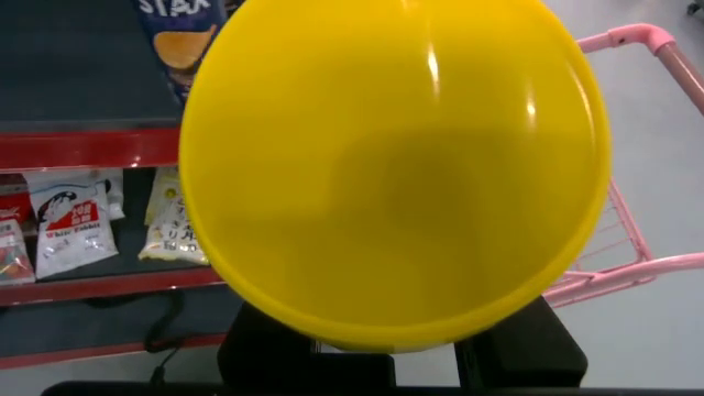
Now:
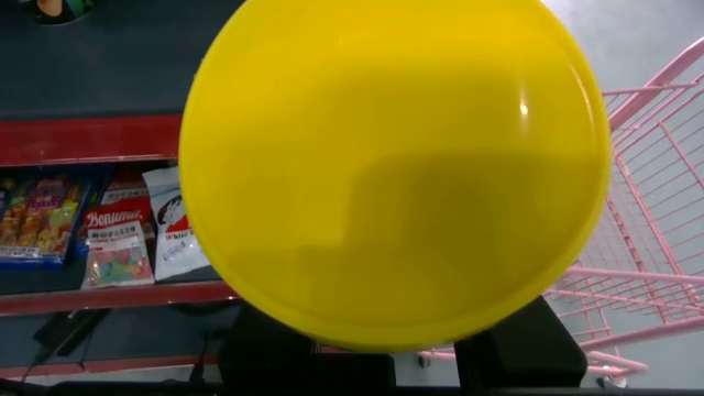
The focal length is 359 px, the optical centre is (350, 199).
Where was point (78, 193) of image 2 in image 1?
out of view
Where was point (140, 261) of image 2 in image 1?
[18, 260]
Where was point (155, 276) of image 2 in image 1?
[36, 275]
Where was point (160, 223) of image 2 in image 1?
[40, 221]
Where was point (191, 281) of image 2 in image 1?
[76, 277]
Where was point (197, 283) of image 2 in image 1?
[82, 279]
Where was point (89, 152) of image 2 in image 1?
out of view
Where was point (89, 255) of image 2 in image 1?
out of view
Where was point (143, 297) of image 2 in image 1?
[23, 296]
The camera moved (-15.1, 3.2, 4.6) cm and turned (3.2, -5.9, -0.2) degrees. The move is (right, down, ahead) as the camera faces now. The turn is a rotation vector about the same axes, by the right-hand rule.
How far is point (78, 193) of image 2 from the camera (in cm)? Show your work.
Match in image 1: out of view, so can't triangulate
Depth by eye ≈ 73.3 cm
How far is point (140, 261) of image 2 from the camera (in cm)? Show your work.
Match in image 1: (18, 260)
Lens distortion: small
Without the rotation = (18, 260) rotated by (-3.2, 5.9, 0.2) degrees = (78, 274)
Shift in x = 78 - 140 = -62 px
Pixels from centre = 78 - 350 = -272 px
Depth = (focal length × move right - pixels from centre × move ahead) / shift = (359 × (-15.1) - (-272) × 4.6) / (-62) = (-5420.9 - (-1251.2)) / (-62) = -4169.7 / (-62) = 67.3 cm
